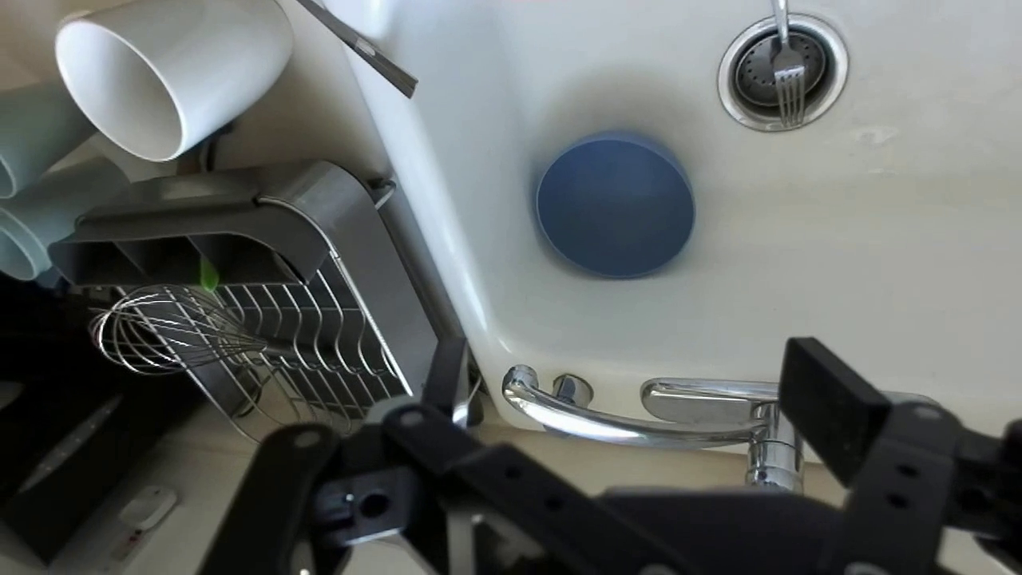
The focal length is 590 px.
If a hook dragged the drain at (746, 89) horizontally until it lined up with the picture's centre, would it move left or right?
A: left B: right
A
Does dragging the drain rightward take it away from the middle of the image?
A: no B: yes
B
